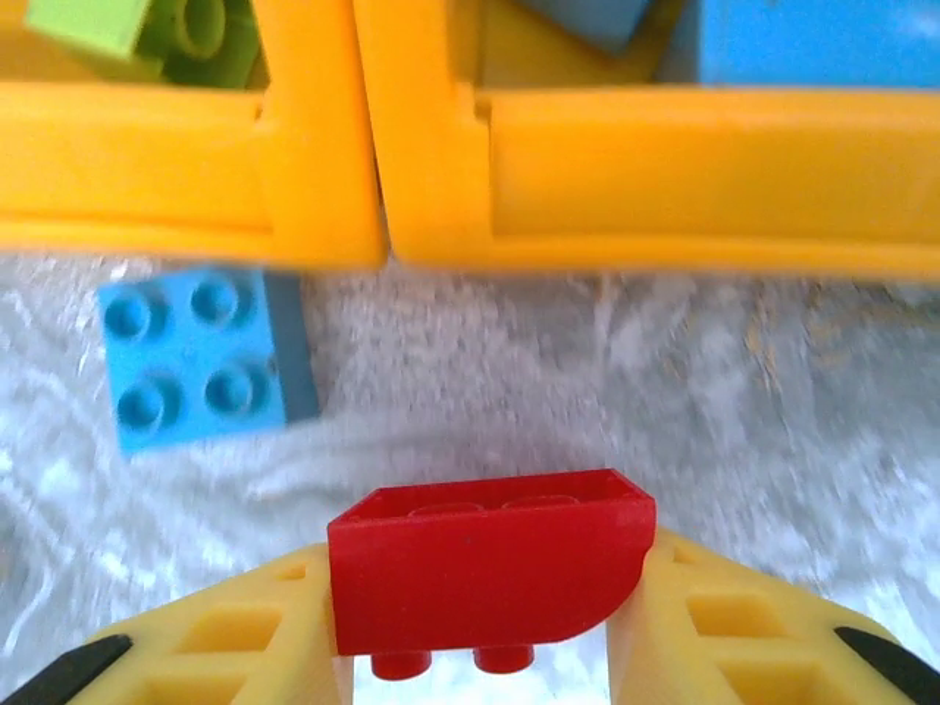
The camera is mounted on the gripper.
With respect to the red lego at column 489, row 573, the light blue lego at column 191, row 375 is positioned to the left in the frame.
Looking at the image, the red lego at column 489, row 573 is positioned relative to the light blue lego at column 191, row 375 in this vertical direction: down.
